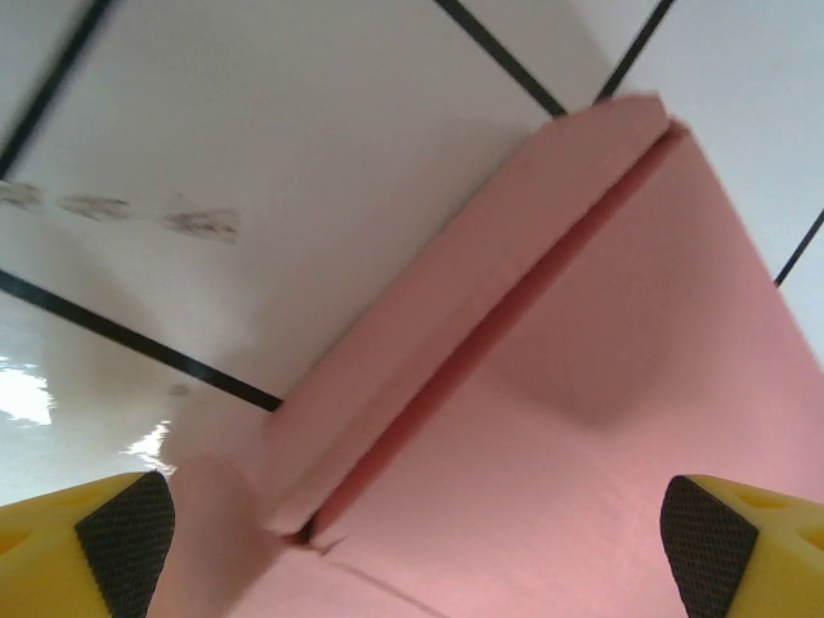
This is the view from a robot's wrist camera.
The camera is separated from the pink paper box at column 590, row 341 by 10.1 cm.
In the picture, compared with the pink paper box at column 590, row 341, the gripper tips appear lower.
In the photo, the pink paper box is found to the right of the gripper.
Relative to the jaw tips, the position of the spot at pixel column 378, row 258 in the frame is higher.
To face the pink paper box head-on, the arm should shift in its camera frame up.
